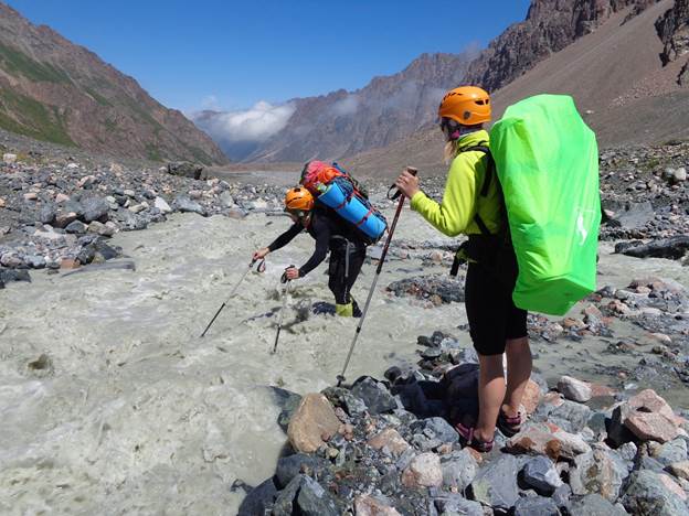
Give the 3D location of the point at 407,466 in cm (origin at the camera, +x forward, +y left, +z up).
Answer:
(390, -47, -156)

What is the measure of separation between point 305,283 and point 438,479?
260 inches

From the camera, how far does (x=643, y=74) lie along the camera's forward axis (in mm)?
71188

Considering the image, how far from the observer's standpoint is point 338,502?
11.9ft

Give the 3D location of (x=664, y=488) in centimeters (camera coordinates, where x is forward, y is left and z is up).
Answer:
(334, -204, -147)

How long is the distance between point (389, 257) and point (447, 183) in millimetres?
9467

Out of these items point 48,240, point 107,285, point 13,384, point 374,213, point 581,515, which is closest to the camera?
point 581,515

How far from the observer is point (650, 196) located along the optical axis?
18.9 m

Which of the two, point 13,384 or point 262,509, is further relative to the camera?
point 13,384

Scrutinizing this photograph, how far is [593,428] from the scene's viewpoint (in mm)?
4625

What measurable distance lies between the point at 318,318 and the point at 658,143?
34.5 metres

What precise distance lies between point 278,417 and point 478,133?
307 centimetres

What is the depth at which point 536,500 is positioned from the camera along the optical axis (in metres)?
3.48

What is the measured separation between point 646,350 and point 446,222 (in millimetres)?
5028

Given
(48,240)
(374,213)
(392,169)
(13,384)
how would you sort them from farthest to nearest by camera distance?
1. (392,169)
2. (48,240)
3. (374,213)
4. (13,384)

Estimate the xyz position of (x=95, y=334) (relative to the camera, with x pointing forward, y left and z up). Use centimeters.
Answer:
(761, 362, -112)

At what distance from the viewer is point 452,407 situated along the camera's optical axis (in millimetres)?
4969

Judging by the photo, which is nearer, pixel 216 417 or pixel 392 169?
pixel 216 417

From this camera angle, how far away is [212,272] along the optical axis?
10.8 m

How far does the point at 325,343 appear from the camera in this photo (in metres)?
7.50

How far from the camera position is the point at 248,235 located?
14.4 metres

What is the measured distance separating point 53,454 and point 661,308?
9.08 meters

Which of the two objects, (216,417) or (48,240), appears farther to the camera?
(48,240)
